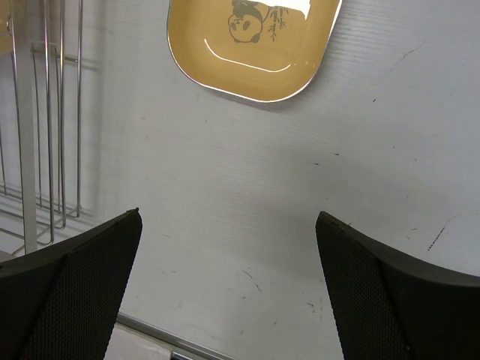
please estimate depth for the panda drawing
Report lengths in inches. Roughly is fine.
around 11 inches
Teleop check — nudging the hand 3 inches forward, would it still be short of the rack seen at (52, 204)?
yes
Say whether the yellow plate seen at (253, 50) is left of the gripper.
no
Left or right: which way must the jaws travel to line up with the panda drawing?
right
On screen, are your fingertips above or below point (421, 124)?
below
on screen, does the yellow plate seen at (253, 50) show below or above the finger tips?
above
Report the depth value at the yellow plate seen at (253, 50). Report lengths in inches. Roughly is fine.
around 11 inches
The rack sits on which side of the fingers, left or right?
left
